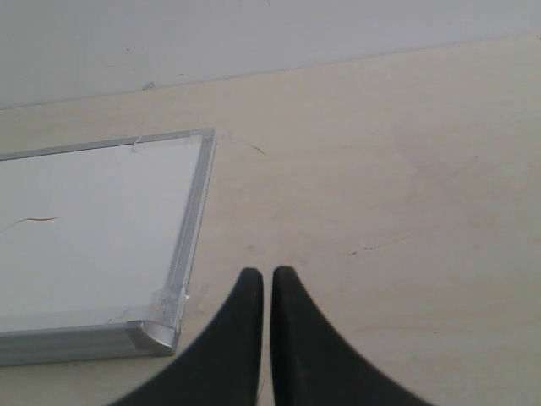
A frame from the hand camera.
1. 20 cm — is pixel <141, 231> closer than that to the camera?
no
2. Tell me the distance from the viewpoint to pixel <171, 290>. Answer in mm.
Looks like 338 mm.
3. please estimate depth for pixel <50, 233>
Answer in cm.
Estimated at 41.9 cm.
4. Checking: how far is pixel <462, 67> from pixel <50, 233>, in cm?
About 54.3 cm.
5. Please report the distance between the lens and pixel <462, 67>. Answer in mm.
Estimated at 567 mm.
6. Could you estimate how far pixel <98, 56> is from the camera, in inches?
That's 25.5 in.
